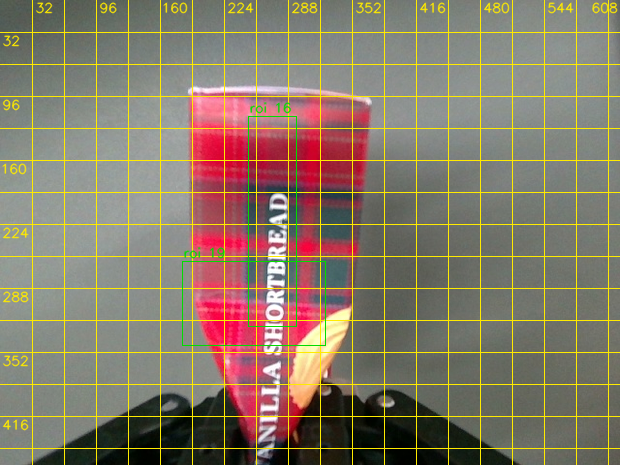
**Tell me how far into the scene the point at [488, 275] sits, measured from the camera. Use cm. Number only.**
35.9

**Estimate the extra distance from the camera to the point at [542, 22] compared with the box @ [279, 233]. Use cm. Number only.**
22.8

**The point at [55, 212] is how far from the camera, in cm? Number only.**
33.6

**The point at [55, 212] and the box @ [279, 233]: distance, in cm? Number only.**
33.7

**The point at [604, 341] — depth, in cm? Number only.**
37.7

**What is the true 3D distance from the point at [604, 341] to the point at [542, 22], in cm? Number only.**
30.9

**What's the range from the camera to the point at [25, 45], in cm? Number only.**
30.6

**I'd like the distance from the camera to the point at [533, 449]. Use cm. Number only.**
40.4

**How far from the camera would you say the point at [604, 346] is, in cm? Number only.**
37.8

